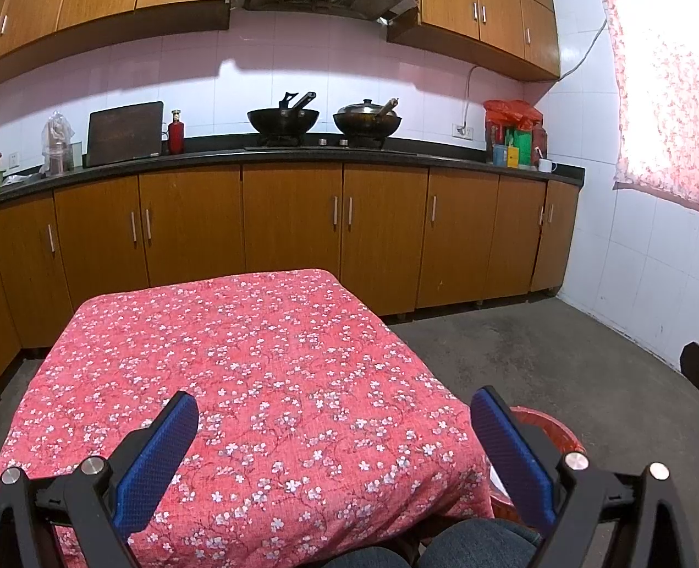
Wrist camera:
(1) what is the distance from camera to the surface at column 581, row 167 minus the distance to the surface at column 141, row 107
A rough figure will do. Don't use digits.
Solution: Thirty-eight centimetres.
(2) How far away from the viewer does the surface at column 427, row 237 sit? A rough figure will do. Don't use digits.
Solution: One hundred forty-eight centimetres.
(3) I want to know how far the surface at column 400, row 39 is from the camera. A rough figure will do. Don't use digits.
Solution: One hundred fifty-seven centimetres.
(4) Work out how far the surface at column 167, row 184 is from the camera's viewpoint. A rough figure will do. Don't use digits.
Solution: One hundred four centimetres.
